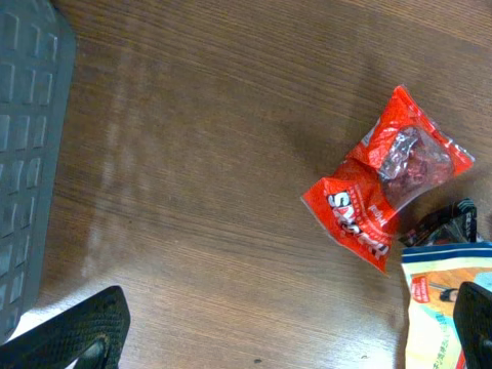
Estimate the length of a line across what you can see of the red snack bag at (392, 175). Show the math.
True size ≈ 14.0 cm
Endpoints: (336, 241), (436, 126)
Size in pixels = √((436 - 336)² + (241 - 126)²) = 152 px
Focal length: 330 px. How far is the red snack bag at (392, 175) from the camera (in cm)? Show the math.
Depth = focal length × true size / size in pixels = 330 × 14.0 / 152 = 30.4 cm
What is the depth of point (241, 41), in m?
0.322
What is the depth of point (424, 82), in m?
0.331
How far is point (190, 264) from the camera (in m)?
0.355
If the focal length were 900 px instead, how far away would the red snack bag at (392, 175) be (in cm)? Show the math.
Depth = focal length × true size / size in pixels = 900 × 14.0 / 152 = 82.9 cm
